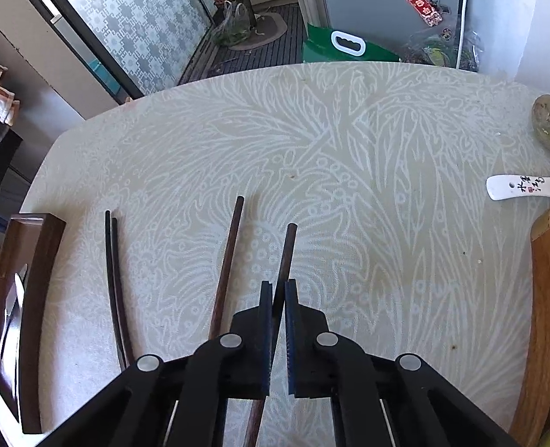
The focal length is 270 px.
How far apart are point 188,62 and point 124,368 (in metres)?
1.427

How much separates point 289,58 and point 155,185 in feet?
4.068

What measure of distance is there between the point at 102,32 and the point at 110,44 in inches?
2.31

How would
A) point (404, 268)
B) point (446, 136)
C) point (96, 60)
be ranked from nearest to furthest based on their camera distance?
point (404, 268) → point (446, 136) → point (96, 60)

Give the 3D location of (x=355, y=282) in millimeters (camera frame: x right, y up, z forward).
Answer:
(45, -34, 145)

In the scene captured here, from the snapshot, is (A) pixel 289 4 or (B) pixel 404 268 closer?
(B) pixel 404 268

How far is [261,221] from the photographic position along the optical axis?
0.582 ft

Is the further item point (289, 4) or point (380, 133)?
point (289, 4)

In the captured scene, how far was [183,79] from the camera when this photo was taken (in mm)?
1128

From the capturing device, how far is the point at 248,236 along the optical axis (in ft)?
0.577

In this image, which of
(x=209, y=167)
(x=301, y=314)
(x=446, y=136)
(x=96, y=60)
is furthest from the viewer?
(x=96, y=60)

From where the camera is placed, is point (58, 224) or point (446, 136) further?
point (58, 224)

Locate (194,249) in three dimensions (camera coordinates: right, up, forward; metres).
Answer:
(-0.056, -0.018, 0.184)

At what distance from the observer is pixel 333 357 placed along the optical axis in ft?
0.242

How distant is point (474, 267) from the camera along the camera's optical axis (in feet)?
0.411

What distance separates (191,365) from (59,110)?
85.8 cm

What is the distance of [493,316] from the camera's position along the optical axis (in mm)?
110

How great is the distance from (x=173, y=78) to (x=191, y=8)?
1.794 ft

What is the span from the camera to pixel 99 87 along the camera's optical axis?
631 millimetres

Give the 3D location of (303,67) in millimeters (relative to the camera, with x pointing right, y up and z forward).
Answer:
(28, 154, 233)

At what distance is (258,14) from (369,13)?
143.6 cm

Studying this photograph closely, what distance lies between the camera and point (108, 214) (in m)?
0.224

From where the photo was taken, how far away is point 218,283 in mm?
166
